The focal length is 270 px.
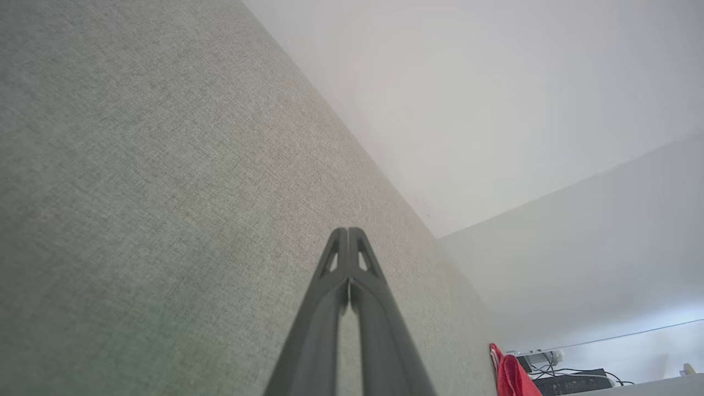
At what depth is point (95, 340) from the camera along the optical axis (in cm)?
10.5

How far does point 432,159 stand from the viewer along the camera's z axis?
2.173 ft

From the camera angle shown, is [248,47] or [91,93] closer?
[91,93]

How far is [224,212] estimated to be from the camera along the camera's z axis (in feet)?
0.567

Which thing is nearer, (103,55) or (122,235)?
(122,235)

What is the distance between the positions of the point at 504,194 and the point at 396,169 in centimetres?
29.4

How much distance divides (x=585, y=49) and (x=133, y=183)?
0.703 meters

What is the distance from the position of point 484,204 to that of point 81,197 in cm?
77.5

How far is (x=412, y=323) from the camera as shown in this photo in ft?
0.943

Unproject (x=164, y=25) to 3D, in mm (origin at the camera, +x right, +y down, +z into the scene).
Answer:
(-149, -146, 203)

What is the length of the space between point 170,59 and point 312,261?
0.605 feet

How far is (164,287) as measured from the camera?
13.1 centimetres

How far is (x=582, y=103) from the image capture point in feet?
1.785

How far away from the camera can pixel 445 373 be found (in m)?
0.304

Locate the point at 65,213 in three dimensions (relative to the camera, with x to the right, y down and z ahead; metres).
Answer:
(-0.127, 0.002, 0.112)

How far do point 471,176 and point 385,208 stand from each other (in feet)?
1.318

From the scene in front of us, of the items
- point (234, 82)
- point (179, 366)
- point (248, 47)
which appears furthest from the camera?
point (248, 47)

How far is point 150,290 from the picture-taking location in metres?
0.127

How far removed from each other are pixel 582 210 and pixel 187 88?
35.31 inches

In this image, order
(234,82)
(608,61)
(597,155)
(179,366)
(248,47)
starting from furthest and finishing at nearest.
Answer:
(597,155) → (608,61) → (248,47) → (234,82) → (179,366)

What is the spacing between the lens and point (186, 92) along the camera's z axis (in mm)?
189

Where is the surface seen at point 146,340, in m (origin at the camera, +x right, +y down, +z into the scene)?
(-0.094, 0.060, 0.118)
